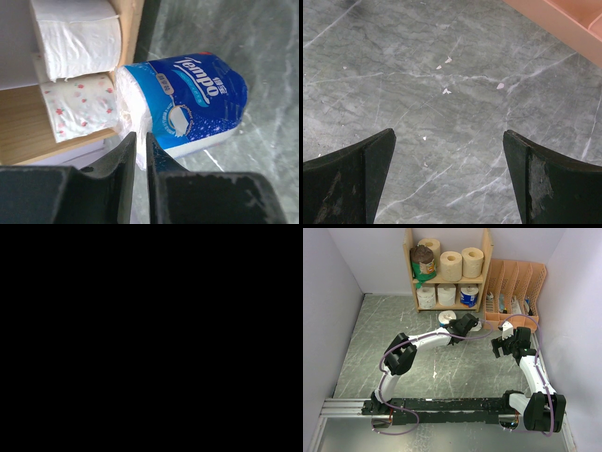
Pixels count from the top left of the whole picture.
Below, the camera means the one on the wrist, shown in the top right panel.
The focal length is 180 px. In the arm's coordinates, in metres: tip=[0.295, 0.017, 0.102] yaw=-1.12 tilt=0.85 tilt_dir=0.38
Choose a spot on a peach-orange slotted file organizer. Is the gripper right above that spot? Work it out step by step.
Peach-orange slotted file organizer: pixel (564, 23)
Where the gripper would land: (447, 120)
Error right in the image ≈ 0.141 m
Error up in the image ≈ 0.121 m
Image right, in the arm's axes = (cos(yaw), sin(yaw)) = (cos(-1.12), sin(-1.12)) = (0.436, -0.900)
Image up, in the arm's axes = (-sin(yaw), cos(yaw)) = (0.900, 0.436)
Move = error right × image right + error up × image up = 0.141 × (0.436, -0.900) + 0.121 × (0.900, 0.436) = (0.170, -0.074) m
Target = tip + move = (0.295, 0.017) + (0.170, -0.074) = (0.465, -0.057) m
Distance to move = √(0.170² + (-0.074)²) = 0.185 m
Lined up (within 0.02 m)? 0.185 ≥ 0.02, so no
